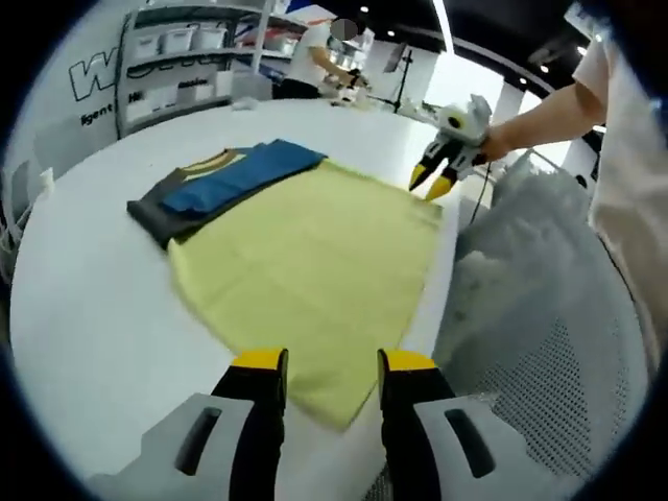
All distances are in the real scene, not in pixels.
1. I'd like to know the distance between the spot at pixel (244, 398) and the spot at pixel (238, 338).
0.100 m
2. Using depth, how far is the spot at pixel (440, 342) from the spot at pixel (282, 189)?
0.285 m
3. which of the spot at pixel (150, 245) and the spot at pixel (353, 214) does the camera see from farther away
the spot at pixel (353, 214)
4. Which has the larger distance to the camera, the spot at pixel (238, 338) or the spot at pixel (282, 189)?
the spot at pixel (282, 189)
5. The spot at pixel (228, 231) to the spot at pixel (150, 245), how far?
0.102 m
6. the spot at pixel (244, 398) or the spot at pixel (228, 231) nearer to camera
the spot at pixel (244, 398)
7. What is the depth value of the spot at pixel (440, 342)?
0.186 m
